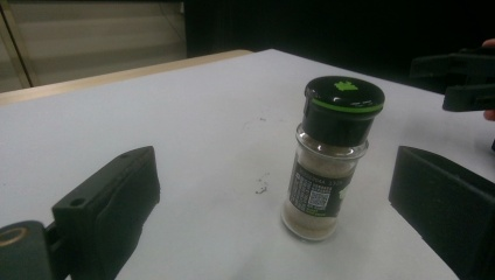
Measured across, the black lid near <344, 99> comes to 0.035 m.
